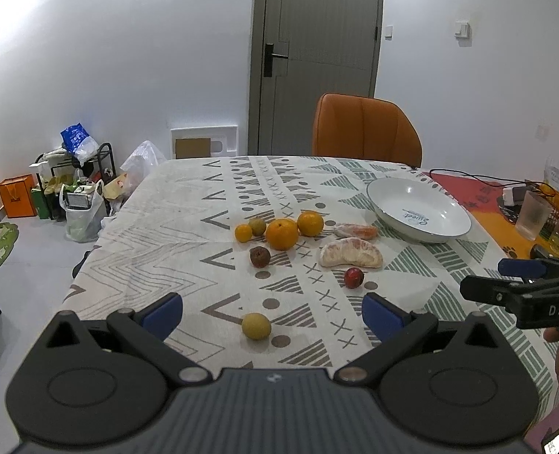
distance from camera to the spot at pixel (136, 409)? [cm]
4.2
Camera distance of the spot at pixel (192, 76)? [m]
1.497
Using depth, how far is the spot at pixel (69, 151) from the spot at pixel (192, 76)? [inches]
38.0
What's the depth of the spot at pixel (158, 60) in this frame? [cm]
138.7
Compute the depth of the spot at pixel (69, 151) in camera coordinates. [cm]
135.2
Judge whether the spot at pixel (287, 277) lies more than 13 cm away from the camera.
Yes
